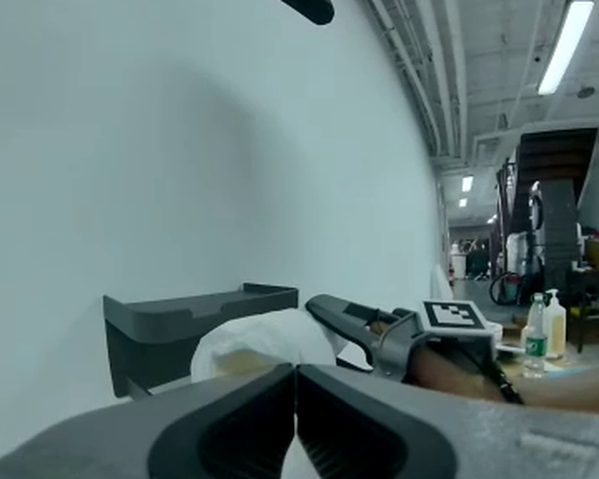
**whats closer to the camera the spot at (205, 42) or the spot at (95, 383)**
The spot at (95, 383) is closer.

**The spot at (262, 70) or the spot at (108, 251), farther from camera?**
The spot at (262, 70), I'd say.

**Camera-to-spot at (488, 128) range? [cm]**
Maybe 296.8 cm.

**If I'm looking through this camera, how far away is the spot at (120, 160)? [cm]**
19.4 cm.

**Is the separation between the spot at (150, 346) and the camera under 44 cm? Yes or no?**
Yes

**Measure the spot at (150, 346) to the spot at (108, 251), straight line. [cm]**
Straight line: 9.8 cm.

